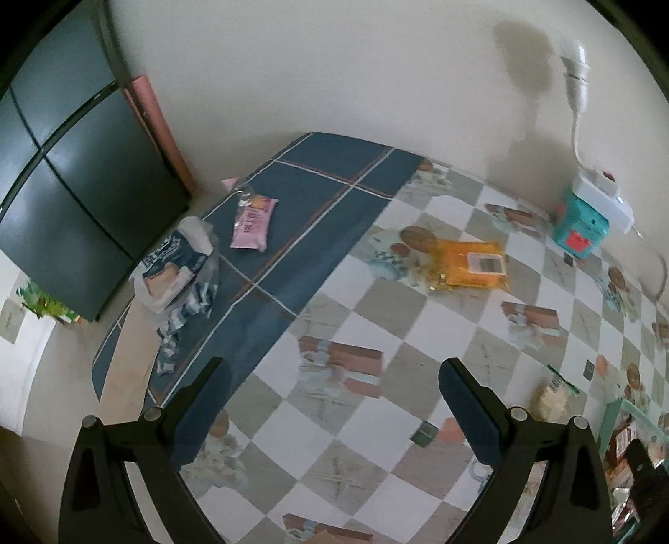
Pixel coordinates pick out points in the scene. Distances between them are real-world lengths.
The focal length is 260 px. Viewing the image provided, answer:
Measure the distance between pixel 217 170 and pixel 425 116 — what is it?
3.103 feet

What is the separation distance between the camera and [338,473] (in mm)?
206

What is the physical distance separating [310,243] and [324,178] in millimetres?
147

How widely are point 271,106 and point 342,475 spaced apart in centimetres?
74.8

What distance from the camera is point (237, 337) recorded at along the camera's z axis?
294 mm

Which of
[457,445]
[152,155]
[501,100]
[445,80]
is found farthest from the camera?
[152,155]

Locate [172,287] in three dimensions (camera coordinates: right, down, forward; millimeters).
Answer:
(-226, 0, 311)

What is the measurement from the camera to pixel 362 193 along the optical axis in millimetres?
389

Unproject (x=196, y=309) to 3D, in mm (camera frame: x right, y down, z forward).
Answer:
(-158, 25, 267)

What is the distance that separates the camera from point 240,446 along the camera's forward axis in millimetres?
228

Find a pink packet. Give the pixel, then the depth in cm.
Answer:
[252,223], 34.3 cm

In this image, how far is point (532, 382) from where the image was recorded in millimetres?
213

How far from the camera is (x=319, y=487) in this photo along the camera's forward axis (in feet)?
0.66

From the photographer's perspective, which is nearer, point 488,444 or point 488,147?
point 488,444

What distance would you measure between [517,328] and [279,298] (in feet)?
0.97

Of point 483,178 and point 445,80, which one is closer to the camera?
point 445,80

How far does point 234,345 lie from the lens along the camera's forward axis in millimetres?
289

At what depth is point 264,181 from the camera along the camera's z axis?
1.468 ft
